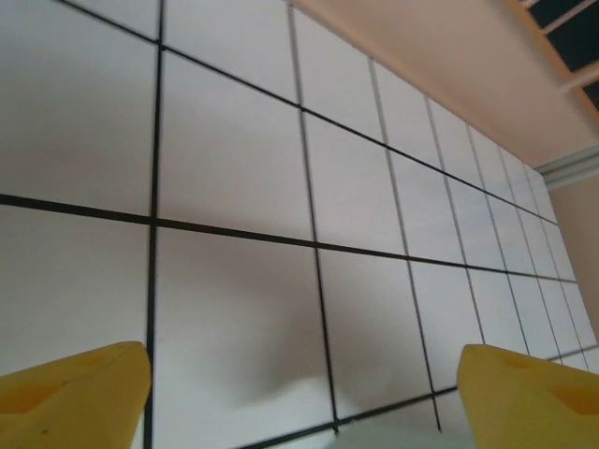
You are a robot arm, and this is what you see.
For the point at <524, 83> and the point at <285, 397>, how much farther from the camera is the first?
(A) 28 centimetres (B) 8 centimetres (C) 15 centimetres
(A)
distance from camera to the point at <203, 166>?
(A) 19 centimetres (B) 12 centimetres
(A)
Is the separation between the point at <417, 172> and the camera under 20 centimetres?
(A) No (B) Yes
(A)
Q: distance between the point at <417, 172> and the point at <181, 60>?
(A) 23 centimetres (B) 14 centimetres (C) 8 centimetres (D) 40 centimetres
(A)
Give me the range from the camera to the point at <181, 60>.
(A) 20 centimetres (B) 10 centimetres (C) 5 centimetres (D) 3 centimetres
(A)
Give me the range from the camera to the point at <562, 29>.
(A) 15 centimetres (B) 63 centimetres (C) 24 centimetres (D) 39 centimetres
(D)
How far is the point at <148, 425> from the point at <203, 166>?
(A) 12 centimetres (B) 6 centimetres
(A)
